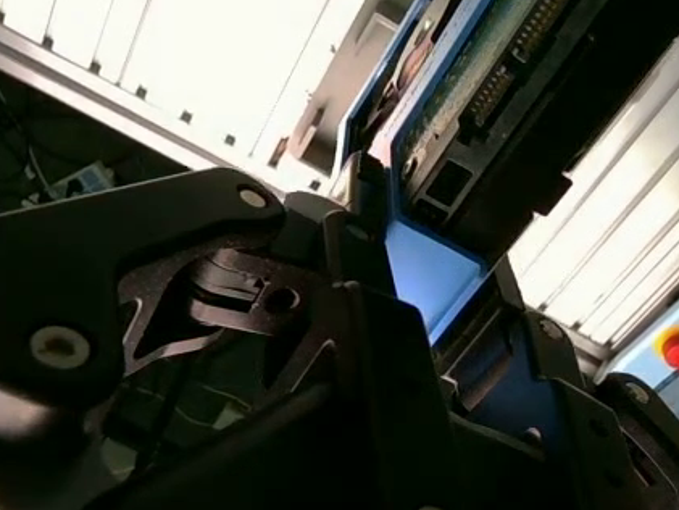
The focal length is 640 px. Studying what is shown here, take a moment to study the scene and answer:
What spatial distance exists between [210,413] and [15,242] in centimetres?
176.9

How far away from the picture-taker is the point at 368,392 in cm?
8.0

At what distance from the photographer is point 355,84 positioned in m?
0.49

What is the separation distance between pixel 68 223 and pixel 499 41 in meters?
0.09

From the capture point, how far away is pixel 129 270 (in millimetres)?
86

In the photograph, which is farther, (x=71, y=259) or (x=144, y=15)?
(x=144, y=15)

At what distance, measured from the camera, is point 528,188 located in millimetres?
127

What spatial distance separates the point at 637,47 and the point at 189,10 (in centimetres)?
44.0

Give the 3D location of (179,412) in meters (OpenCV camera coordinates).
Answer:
(-0.439, 0.435, 1.770)

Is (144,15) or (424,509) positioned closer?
(424,509)

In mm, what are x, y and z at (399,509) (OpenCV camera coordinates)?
(6, 27, 67)

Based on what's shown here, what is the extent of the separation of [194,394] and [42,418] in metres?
1.74

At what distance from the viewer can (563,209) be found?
0.54 meters

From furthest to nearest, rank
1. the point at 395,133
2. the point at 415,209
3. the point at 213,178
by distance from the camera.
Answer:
the point at 395,133, the point at 415,209, the point at 213,178

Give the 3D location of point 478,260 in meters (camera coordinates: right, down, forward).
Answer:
(0.029, 0.001, 0.132)

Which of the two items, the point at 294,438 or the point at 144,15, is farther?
the point at 144,15

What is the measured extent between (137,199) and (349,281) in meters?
0.03

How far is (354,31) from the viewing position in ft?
1.57

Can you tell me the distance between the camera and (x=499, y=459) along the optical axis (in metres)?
0.09

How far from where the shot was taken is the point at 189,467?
6.9 centimetres

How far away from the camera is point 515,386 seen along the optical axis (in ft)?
0.37

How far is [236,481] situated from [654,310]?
591mm

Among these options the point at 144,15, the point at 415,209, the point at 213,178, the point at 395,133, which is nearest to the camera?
the point at 213,178
